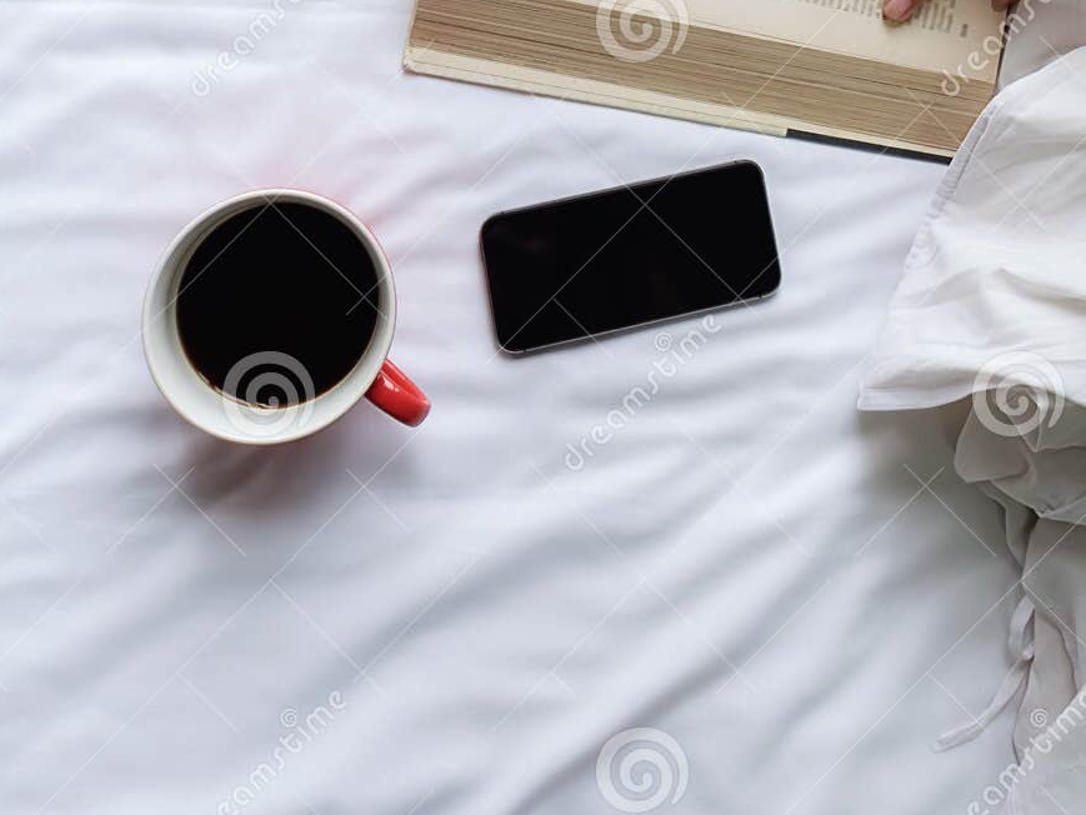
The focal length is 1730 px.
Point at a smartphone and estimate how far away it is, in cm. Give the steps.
Pixel: (631, 254)
Opposite edges: (491, 290), (766, 223)
Apparent span = √((766 − 491)² + (290 − 223)²) = 283 px
Actual span ≈ 13.3 cm
Depth = focal length × actual span / apparent span = 1730 × 13.3 / 283 = 81.3 cm
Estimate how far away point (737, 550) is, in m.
0.794
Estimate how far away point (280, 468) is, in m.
0.792
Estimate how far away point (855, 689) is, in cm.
79.2
